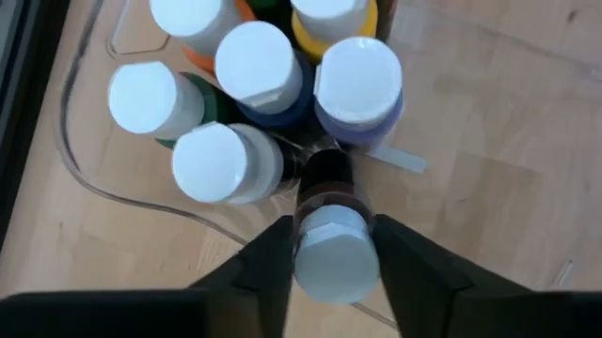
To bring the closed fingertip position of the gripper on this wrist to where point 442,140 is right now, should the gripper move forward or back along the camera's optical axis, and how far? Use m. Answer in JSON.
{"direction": "forward", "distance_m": 0.067}

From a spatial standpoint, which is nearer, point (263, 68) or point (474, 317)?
point (474, 317)

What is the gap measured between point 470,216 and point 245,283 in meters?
0.16

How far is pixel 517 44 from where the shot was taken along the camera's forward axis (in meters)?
0.17

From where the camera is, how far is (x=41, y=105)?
0.731ft

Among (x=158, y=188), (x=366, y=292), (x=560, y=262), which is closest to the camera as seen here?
(x=366, y=292)

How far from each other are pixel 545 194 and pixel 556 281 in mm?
48

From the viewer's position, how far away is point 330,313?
0.611 ft

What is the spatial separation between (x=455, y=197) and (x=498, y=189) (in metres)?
0.02

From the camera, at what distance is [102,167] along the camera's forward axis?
213 mm

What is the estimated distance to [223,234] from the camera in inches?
7.80

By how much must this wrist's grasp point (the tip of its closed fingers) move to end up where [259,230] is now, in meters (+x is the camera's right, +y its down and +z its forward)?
(-0.038, 0.018, 0.085)

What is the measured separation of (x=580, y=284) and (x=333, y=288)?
0.16 meters

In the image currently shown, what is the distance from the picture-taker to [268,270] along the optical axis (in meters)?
0.07

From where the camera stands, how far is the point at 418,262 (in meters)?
0.07

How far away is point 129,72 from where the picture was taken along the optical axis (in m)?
0.10

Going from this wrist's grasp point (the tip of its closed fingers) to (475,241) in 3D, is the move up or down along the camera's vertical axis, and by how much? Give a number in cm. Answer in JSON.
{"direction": "down", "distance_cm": 2.1}

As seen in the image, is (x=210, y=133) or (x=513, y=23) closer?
(x=210, y=133)

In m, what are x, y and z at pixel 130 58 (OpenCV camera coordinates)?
(-0.121, -0.079, 0.211)

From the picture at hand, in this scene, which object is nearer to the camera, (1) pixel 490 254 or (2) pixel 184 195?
(1) pixel 490 254

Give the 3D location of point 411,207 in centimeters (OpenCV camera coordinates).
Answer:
(6.4, 2.1, 17.9)

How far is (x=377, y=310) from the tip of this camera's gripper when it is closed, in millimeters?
102

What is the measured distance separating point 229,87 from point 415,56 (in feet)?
0.43

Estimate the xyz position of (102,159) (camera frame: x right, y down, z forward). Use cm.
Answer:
(-14.2, -0.9, 21.4)

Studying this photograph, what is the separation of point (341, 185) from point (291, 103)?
0.04m

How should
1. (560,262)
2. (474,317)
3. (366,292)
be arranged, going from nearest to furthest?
(474,317), (366,292), (560,262)

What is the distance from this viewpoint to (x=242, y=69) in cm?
9.1
